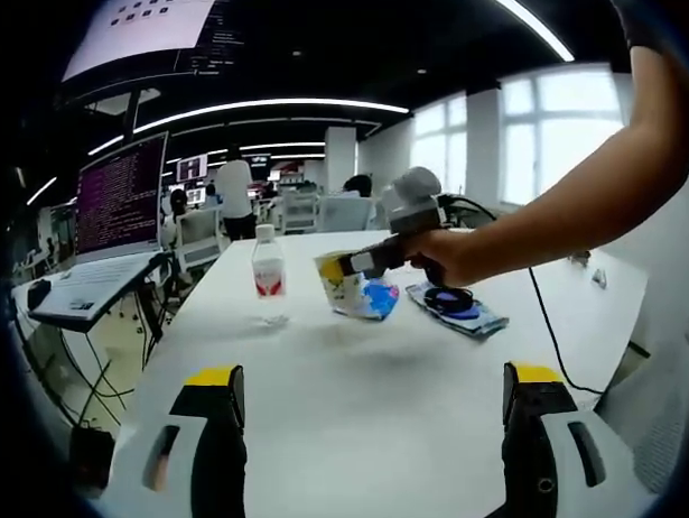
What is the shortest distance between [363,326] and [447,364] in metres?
0.161

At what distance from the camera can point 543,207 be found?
0.590ft

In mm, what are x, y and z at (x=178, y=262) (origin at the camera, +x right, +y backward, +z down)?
(-1530, -1792, 21)

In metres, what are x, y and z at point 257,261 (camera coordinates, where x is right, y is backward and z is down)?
(-0.142, -0.367, 0.004)

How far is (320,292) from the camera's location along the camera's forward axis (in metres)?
0.543

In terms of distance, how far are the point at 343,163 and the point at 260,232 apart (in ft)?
19.732

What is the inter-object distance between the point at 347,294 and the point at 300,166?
21.044ft

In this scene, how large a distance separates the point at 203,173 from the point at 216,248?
58.63 inches

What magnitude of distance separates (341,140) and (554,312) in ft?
20.407

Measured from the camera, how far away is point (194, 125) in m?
3.940

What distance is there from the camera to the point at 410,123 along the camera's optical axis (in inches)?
173.67

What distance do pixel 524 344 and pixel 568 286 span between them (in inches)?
17.30

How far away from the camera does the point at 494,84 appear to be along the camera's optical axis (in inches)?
80.66

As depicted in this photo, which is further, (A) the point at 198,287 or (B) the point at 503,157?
(B) the point at 503,157

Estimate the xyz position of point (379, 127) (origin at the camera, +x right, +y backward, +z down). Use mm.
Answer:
(878, -5769, -3626)

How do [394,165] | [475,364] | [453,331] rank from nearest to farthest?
[475,364], [453,331], [394,165]

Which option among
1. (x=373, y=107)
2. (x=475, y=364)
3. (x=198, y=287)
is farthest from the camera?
(x=373, y=107)

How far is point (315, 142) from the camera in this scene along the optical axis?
5972mm

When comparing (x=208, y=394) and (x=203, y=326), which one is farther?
(x=203, y=326)

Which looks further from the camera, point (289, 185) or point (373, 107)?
point (289, 185)

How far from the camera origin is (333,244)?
0.954 meters

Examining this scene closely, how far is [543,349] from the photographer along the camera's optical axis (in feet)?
0.911

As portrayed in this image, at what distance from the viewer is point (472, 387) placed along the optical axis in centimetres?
24.4
